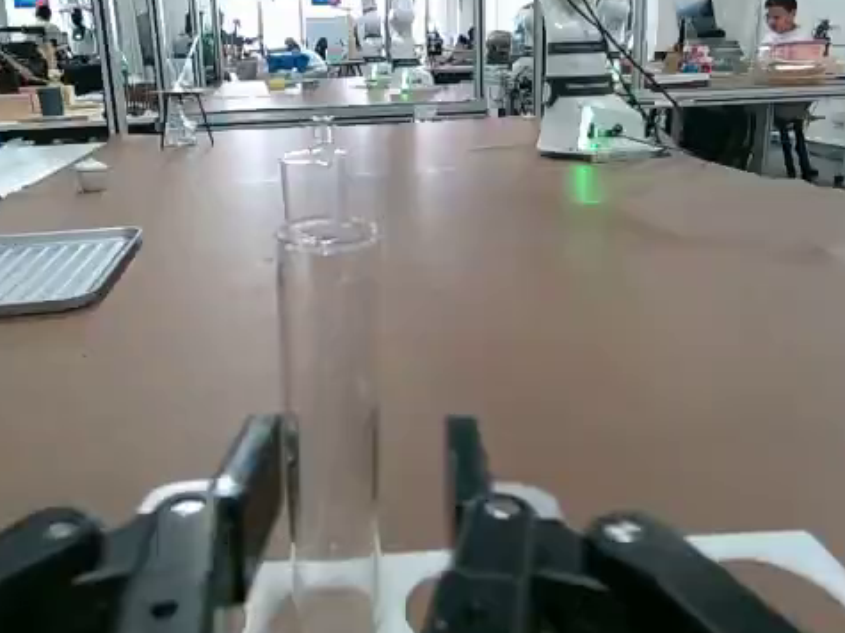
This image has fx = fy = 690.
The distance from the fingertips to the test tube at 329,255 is 2.1 inches.
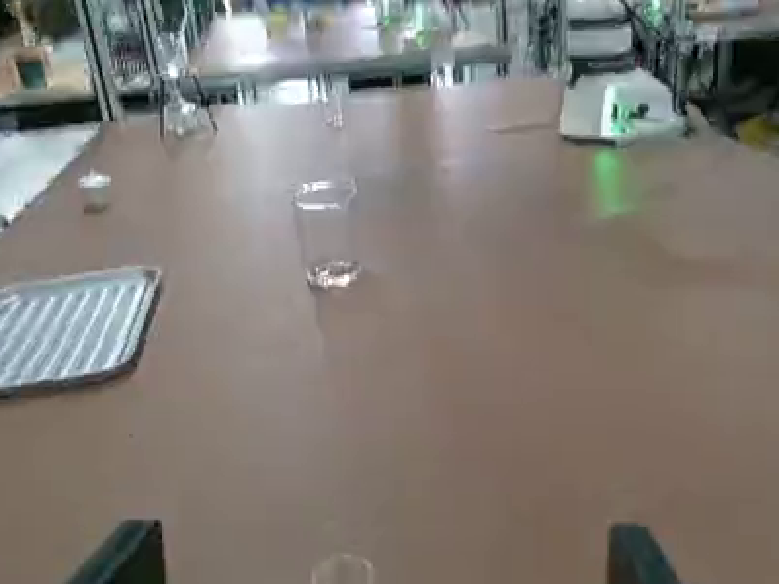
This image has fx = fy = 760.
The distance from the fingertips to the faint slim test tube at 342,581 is 3.7 inches.
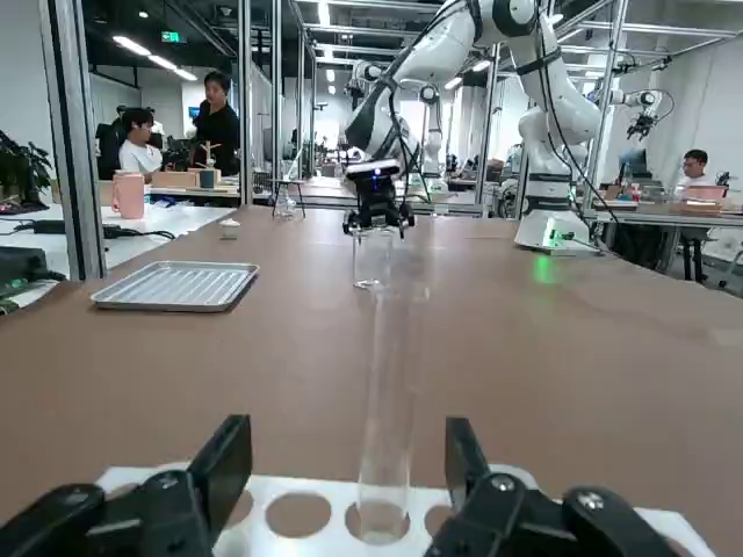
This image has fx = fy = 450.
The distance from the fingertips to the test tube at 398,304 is 2.0 inches.
